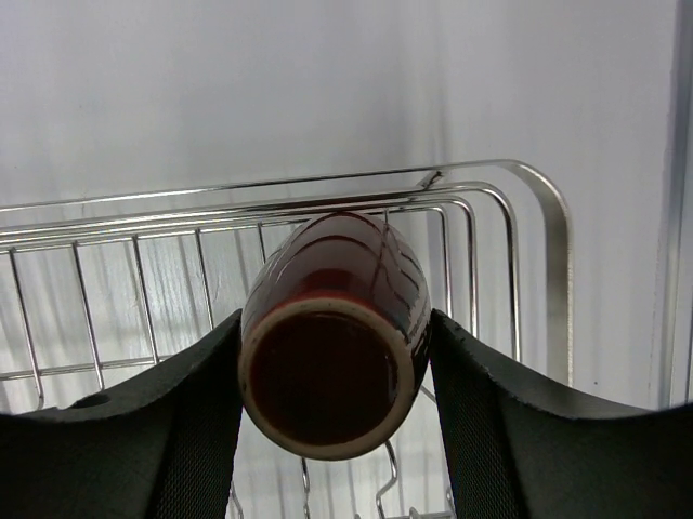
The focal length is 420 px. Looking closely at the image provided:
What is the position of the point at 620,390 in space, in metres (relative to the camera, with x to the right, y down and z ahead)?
(0.166, 0.078, 0.252)

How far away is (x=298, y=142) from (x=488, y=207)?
10.7cm

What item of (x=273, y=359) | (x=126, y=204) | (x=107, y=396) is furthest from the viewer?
(x=126, y=204)

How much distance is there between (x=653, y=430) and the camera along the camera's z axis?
4.3cm

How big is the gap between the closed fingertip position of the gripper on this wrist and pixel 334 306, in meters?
0.056

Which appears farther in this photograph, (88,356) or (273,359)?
(88,356)

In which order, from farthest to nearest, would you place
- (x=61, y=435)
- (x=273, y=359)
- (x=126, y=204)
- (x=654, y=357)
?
1. (x=654, y=357)
2. (x=126, y=204)
3. (x=273, y=359)
4. (x=61, y=435)

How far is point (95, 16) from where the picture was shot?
20.3 cm

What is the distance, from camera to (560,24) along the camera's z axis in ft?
0.695

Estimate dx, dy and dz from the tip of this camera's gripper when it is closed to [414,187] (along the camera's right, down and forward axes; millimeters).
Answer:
(39, -59, 75)

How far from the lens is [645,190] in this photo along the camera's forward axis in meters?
0.230

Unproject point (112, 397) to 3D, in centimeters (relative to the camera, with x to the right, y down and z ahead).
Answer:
(-4.2, 2.5, 7.6)

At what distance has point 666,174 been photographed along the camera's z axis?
0.230 metres

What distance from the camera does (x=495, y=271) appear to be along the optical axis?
0.234m

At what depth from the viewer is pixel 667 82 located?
0.221 m

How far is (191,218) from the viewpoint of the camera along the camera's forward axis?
0.222 metres

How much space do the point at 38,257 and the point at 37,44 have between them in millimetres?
106

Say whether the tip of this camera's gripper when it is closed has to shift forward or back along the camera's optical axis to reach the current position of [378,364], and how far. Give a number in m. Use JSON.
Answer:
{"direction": "back", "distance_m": 0.047}

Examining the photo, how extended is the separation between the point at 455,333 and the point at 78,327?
8.30 inches

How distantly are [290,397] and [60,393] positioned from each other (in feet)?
0.668

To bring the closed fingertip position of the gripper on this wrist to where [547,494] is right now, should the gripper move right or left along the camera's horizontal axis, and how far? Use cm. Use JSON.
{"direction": "right", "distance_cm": 3.3}

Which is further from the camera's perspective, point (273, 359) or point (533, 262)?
point (533, 262)

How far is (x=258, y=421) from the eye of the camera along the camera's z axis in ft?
0.330

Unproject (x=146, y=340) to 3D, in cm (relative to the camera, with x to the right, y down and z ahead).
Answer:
(-11.0, 4.4, 23.4)

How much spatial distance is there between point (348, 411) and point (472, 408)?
0.097 ft

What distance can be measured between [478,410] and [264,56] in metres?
0.191
